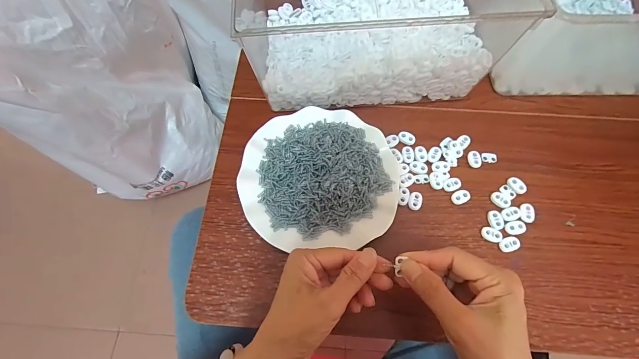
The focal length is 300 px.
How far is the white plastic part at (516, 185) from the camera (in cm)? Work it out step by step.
Edge pixels: (509, 178), (525, 192)
Actual size ≈ 2.7 cm
Size in pixels = √((525 − 509)² + (192 − 178)²) = 21 px
Depth = focal length × actual size / size in pixels = 300 × 2.7 / 21 = 38.6 cm
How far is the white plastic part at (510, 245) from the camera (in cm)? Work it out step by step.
Edge pixels: (498, 244), (520, 244)
Actual size ≈ 2.6 cm
Size in pixels = 520 − 498 = 22 px
Depth = focal length × actual size / size in pixels = 300 × 2.6 / 22 = 35.5 cm
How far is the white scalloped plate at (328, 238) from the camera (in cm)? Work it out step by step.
Edge pixels: (236, 179), (399, 179)
Actual size ≈ 19.9 cm
Size in pixels = 399 − 236 = 163 px
Depth = focal length × actual size / size in pixels = 300 × 19.9 / 163 = 36.6 cm
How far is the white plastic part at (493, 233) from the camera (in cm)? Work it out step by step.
Edge pixels: (480, 230), (502, 239)
Actual size ≈ 2.7 cm
Size in pixels = √((502 − 480)² + (239 − 230)²) = 24 px
Depth = focal length × actual size / size in pixels = 300 × 2.7 / 24 = 33.8 cm
